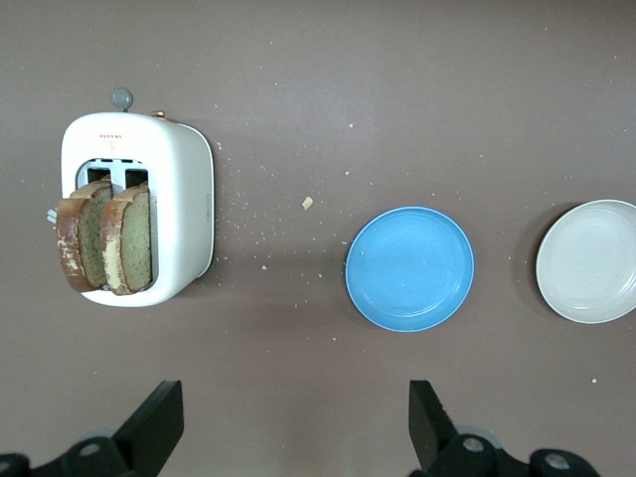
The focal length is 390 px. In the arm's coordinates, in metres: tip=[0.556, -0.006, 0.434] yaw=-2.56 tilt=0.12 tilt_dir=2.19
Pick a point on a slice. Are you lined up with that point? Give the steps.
Slice: at (126, 213)
Where the gripper would land: (313, 225)
Offset right in the image ≈ -0.179 m
Offset up in the image ≈ 0.050 m
Image right, in the arm's axes = (cos(yaw), sin(yaw)) = (cos(-2.56), sin(-2.56)) = (-0.836, -0.549)
Image up, in the arm's axes = (-sin(yaw), cos(yaw)) = (0.549, -0.836)
Move = offset right × image right + offset up × image up = -0.179 × (-0.836, -0.549) + 0.050 × (0.549, -0.836) = (0.177, 0.056) m
Target = tip + move = (0.556, -0.006) + (0.177, 0.056) = (0.733, 0.050) m
Length of the move = √(0.177² + 0.056²) = 0.186 m
Lined up (within 0.02 m)? 0.186 ≥ 0.02, so no
